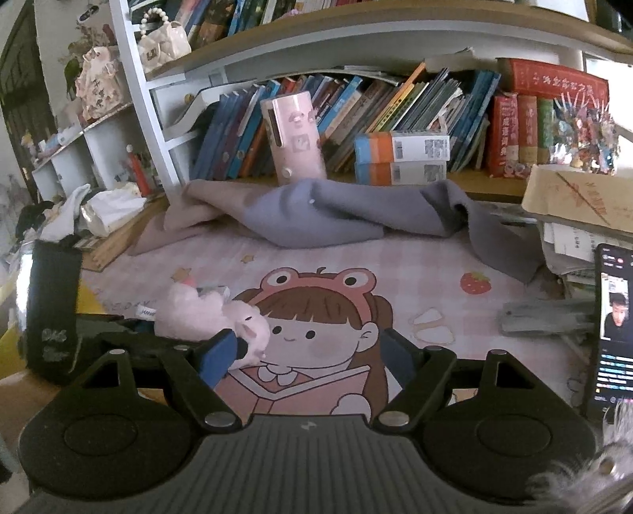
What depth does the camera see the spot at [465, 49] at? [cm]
36.6
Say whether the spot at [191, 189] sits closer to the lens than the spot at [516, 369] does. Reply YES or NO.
NO.
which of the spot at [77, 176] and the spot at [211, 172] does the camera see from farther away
spot at [77, 176]
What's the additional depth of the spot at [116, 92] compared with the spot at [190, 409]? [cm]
43.0
